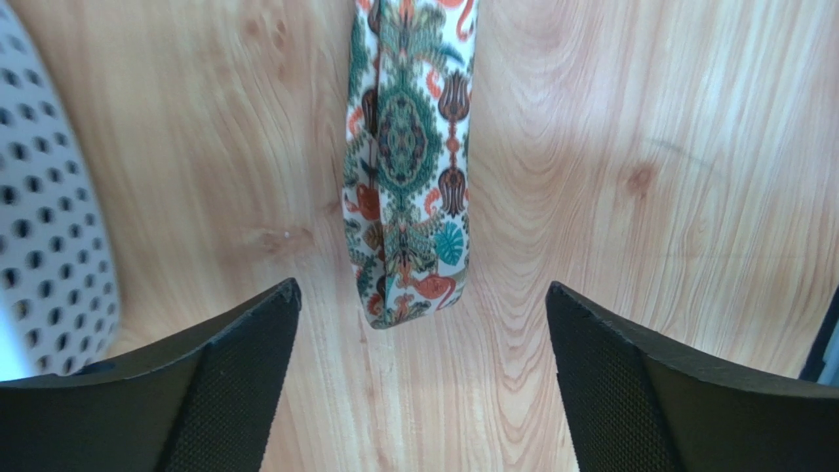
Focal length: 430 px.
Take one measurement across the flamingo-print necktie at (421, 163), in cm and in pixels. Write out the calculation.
Physical size ≈ 4.7 cm
Edges: (344, 161), (466, 165)
Size in the image = sqrt((466 - 344)^2 + (165 - 161)^2) = 122 px
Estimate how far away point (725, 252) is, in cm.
21.2
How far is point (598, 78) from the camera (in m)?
0.176
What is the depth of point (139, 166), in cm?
18.7
